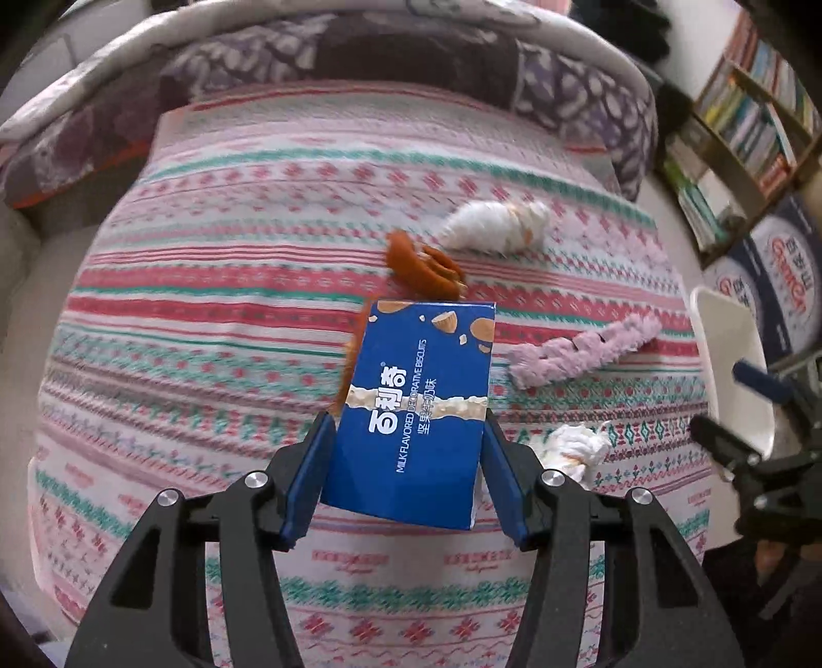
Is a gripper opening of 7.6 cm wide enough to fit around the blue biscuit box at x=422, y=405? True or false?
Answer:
True
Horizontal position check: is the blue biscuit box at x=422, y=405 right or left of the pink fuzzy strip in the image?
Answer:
Left
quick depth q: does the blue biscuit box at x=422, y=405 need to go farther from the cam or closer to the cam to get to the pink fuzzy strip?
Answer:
Farther
